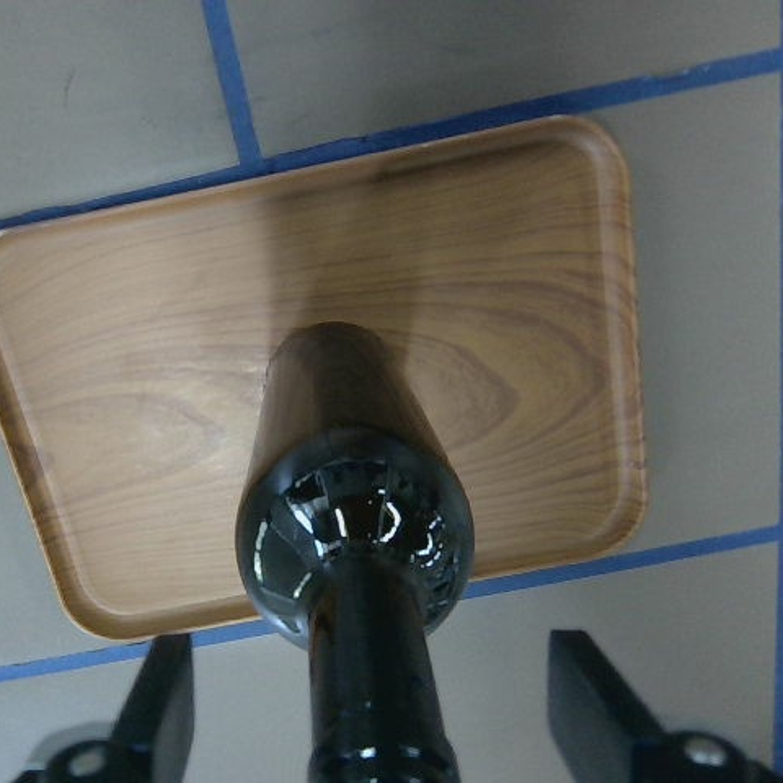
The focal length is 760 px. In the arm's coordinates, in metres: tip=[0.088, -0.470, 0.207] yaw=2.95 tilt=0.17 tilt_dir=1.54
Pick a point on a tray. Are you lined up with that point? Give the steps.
Tray: at (126, 327)
Where the gripper would land: (368, 665)
Offset right in the picture ≈ -0.095 m
Offset up in the picture ≈ 0.033 m
Picture right, in the arm's axes = (cos(yaw), sin(yaw)) = (cos(2.95), sin(2.95)) = (-0.982, 0.190)
Picture up, in the arm's axes = (-sin(yaw), cos(yaw)) = (-0.190, -0.982)
Move = offset right × picture right + offset up × picture up = -0.095 × (-0.982, 0.190) + 0.033 × (-0.190, -0.982) = (0.087, -0.050) m
Goal = tip + move = (0.088, -0.470) + (0.087, -0.050) = (0.175, -0.520) m
Distance to move = √(0.087² + (-0.050)²) = 0.100 m
Lined up (within 0.02 m)? 0.100 ≥ 0.02, so no
